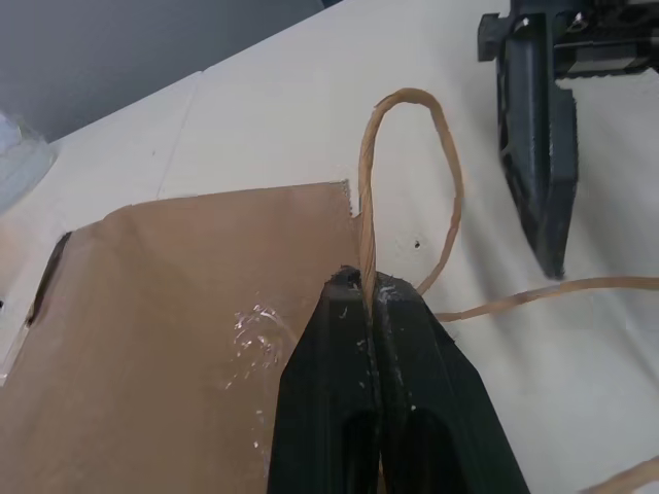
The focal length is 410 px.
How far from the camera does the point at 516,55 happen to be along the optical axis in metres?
0.125

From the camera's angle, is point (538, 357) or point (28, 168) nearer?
point (538, 357)

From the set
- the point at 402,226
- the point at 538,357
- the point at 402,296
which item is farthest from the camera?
the point at 402,226

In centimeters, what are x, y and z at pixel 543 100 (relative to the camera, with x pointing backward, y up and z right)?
(-11.8, 4.4, 6.2)

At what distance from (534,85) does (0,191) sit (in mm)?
626

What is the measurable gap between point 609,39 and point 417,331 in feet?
0.398

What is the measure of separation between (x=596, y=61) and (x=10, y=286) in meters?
0.476

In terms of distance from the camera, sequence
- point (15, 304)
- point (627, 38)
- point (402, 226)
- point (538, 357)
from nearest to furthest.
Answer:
1. point (627, 38)
2. point (538, 357)
3. point (402, 226)
4. point (15, 304)

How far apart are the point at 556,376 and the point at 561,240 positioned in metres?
0.052

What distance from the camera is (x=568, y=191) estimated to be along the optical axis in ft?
0.394

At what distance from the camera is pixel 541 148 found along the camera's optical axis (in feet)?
0.389

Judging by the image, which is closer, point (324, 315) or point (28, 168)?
point (324, 315)

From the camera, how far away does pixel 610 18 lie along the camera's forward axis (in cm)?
12.0

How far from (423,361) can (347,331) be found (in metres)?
0.014

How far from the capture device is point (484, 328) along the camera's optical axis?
17.2 centimetres

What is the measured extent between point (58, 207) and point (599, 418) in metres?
0.526

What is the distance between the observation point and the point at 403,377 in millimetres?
61

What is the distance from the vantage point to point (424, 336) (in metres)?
0.068

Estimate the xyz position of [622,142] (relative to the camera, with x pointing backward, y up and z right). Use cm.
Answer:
(-20.4, 5.4, 14.8)

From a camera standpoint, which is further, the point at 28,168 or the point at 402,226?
the point at 28,168

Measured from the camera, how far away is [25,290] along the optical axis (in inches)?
14.40

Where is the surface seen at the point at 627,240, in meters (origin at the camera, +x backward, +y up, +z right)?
(-0.171, 0.004, 0.127)

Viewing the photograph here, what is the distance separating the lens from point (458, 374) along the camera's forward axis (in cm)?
6.3
